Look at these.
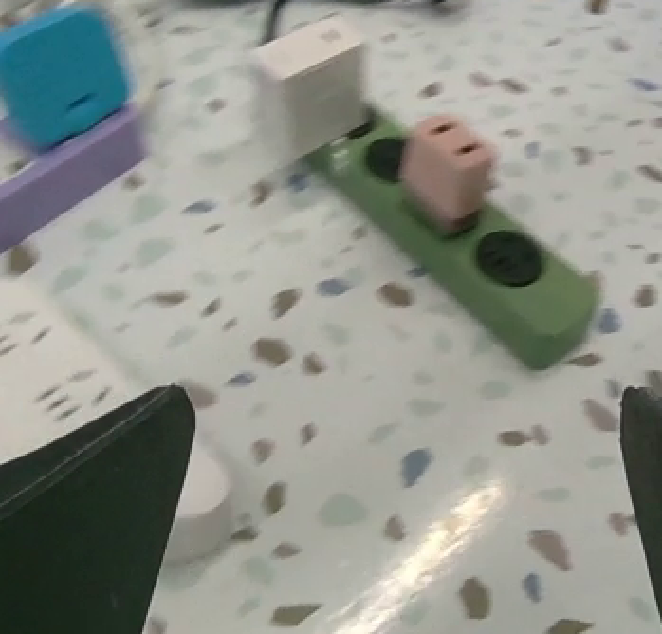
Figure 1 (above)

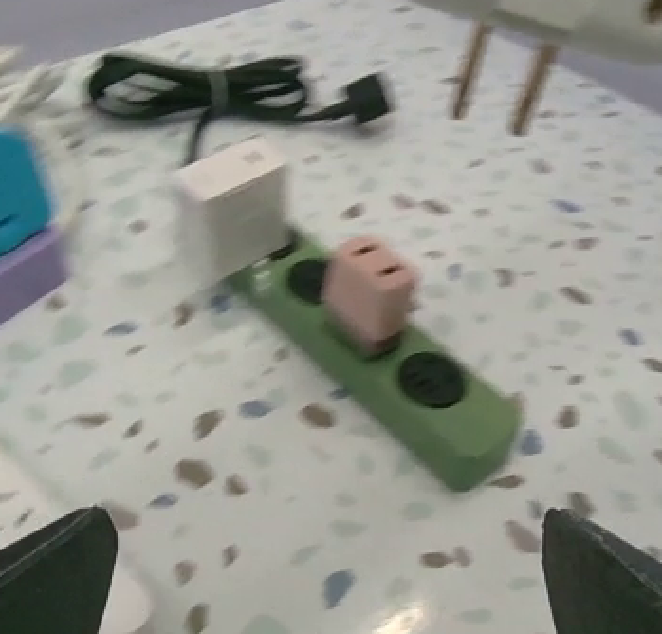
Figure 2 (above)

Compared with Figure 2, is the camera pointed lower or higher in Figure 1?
Lower.

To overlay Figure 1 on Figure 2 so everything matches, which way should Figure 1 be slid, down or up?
Down.

